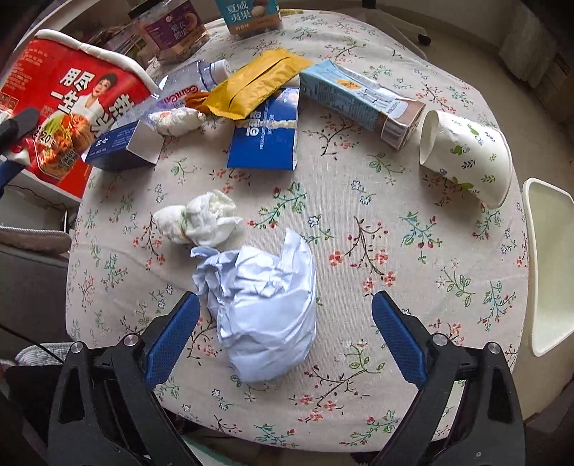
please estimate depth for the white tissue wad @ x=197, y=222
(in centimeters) 15.7 centimetres
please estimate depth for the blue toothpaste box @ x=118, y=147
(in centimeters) 16.9 centimetres
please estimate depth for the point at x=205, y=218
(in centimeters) 15.8 centimetres
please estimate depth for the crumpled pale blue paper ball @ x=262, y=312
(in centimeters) 12.2 centimetres
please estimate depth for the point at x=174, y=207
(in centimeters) 16.7 centimetres
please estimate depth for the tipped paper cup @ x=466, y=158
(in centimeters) 12.0 centimetres
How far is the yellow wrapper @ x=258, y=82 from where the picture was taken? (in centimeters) 16.9 centimetres
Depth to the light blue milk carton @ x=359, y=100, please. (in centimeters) 15.7 centimetres
